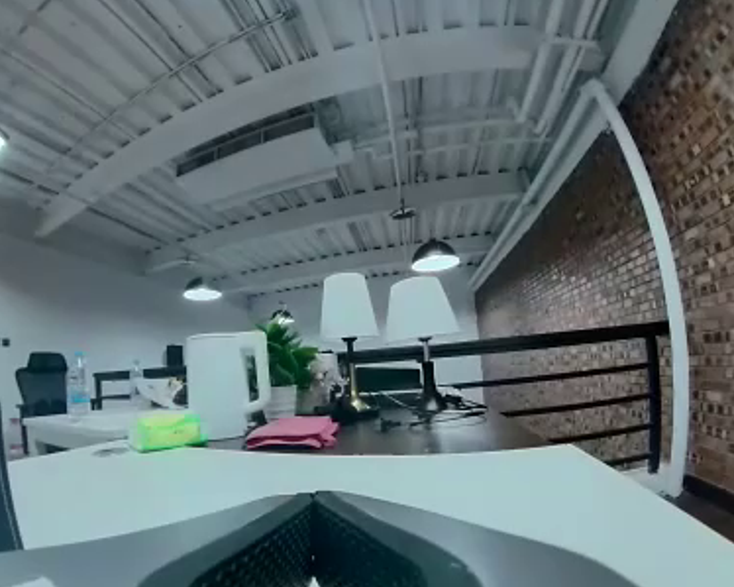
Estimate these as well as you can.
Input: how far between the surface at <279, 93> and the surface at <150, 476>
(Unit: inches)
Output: 95.3 inches
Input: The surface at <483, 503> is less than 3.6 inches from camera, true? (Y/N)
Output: N
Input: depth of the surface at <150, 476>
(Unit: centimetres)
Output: 27.2 centimetres
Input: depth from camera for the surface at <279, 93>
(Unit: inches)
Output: 77.1 inches
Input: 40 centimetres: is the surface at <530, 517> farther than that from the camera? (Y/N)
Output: N
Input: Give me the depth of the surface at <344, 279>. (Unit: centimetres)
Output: 79.4 centimetres
